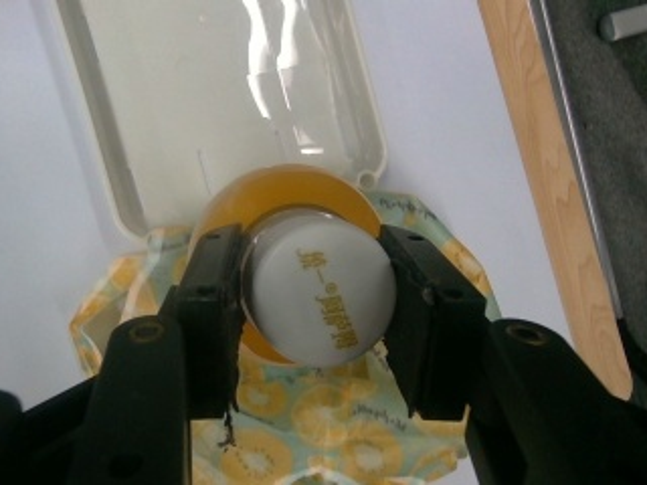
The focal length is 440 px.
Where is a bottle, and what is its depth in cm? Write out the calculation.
Location: (318, 289)
Opposite edges: (245, 286), (395, 286)
Apparent span = 395 - 245 = 150 px
True span ≈ 3.1 cm
Distance from the camera = focal length · true span / apparent span = 440 · 3.1 / 150 = 9.1 cm
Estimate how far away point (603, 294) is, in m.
0.45
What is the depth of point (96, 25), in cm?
32.0
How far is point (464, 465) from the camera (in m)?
0.40
